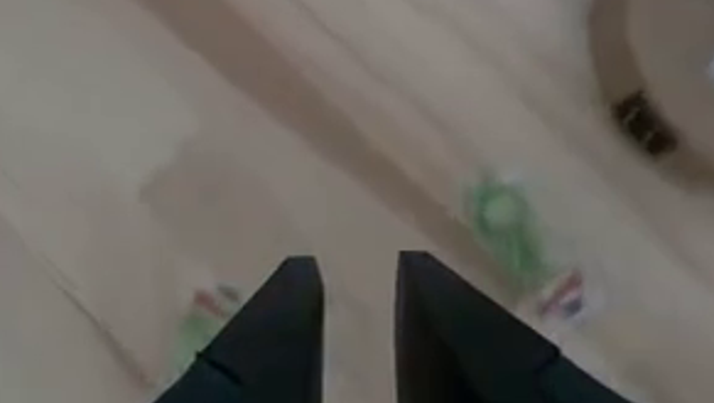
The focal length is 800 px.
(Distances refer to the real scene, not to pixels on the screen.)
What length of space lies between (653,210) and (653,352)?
0.062m

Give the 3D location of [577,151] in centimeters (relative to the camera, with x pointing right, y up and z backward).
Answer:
(9.8, 2.3, -37.4)

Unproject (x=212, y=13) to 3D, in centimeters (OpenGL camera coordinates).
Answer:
(-6.7, 8.6, -35.5)

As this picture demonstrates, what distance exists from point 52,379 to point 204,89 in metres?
0.139

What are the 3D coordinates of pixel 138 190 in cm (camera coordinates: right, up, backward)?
(-9.5, 0.5, -33.9)

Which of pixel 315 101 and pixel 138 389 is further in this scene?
pixel 315 101

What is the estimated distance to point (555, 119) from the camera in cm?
37.4

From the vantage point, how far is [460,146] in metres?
0.365

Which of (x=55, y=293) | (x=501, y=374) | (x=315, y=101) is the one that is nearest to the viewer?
(x=501, y=374)

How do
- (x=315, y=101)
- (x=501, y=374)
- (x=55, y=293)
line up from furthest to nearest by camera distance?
(x=315, y=101)
(x=55, y=293)
(x=501, y=374)

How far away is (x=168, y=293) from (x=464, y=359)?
0.276 m

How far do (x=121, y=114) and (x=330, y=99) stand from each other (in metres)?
0.093

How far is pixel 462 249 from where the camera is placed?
1.175ft

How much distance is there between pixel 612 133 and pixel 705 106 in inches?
1.61

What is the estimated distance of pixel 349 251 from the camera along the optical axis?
0.350 m

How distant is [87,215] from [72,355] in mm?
59

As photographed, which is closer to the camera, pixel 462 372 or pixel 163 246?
pixel 462 372

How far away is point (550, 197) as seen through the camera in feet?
1.207

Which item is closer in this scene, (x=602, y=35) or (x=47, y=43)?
(x=47, y=43)

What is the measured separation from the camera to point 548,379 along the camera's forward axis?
7.2cm

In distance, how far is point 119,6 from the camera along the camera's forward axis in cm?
34.9

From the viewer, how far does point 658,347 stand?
366 millimetres

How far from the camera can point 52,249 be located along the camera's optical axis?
1.081 feet
